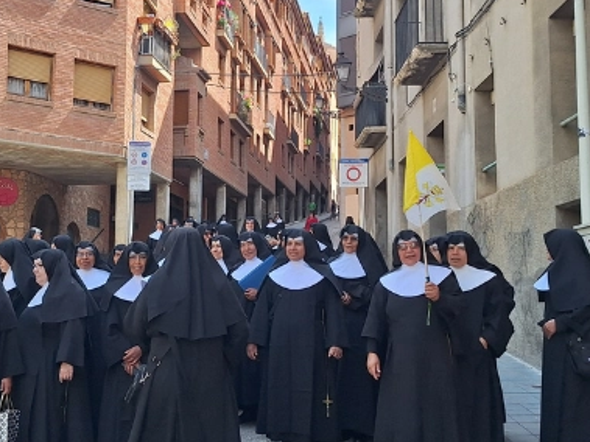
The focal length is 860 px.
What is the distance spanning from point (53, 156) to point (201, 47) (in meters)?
9.61

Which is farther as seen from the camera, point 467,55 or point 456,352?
point 467,55

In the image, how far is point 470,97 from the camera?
13.1m

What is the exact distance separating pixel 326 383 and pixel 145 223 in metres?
23.0

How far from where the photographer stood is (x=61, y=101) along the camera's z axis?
21.4m

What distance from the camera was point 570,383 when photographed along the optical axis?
6486 millimetres

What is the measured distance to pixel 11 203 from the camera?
22948 millimetres

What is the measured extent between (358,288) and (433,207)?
1.36m

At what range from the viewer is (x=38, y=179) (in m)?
24.2

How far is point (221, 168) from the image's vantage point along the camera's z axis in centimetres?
3231

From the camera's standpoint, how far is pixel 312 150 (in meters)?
62.9

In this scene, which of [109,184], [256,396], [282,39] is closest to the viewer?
[256,396]

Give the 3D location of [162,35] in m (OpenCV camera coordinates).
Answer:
(-4.00, -5.61, 25.47)

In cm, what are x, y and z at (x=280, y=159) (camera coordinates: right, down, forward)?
(-83, -351, 4872)

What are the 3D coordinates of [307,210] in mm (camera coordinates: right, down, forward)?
(813, -725, 60131)

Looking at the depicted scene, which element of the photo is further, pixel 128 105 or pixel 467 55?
pixel 128 105

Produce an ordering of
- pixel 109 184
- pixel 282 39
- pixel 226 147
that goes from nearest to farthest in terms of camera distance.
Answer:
pixel 109 184, pixel 226 147, pixel 282 39

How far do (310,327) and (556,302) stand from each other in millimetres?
1852

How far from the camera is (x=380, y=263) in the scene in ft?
25.8

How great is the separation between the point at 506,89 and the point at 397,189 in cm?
805

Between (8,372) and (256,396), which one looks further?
(256,396)

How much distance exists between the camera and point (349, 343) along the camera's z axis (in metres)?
6.99

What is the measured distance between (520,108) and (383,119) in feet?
34.8
